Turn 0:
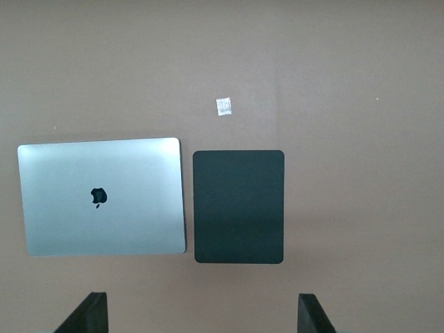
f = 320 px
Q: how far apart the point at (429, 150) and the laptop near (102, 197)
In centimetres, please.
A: 58.3
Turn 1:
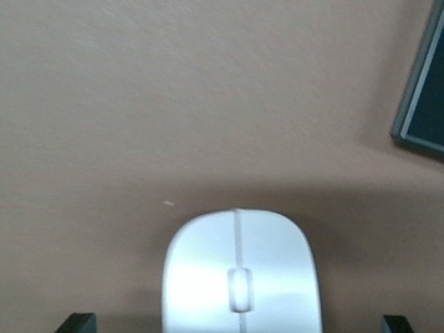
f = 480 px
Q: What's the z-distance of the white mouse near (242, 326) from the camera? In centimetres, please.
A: 16.5
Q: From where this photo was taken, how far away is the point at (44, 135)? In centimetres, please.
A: 19.4
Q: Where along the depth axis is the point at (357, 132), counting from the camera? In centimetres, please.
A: 18.5
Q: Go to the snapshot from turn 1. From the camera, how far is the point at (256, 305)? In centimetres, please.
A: 16.5
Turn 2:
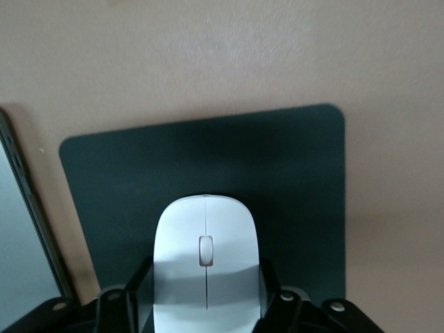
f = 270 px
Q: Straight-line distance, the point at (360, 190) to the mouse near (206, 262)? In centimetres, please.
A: 9.8
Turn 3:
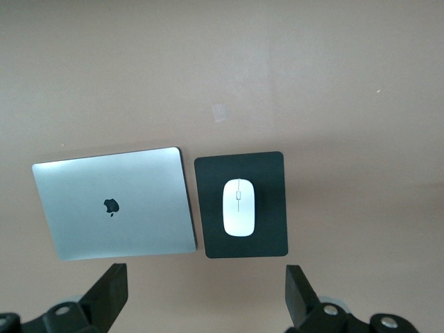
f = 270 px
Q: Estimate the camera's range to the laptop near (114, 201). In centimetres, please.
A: 52.2
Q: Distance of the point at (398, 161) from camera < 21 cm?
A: No.
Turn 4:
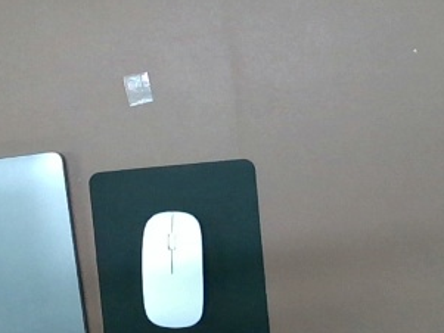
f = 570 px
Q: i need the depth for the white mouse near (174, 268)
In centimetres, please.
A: 53.4
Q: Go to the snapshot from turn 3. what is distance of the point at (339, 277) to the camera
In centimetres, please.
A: 51.9
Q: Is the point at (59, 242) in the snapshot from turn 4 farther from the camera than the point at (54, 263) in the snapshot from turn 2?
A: Yes.
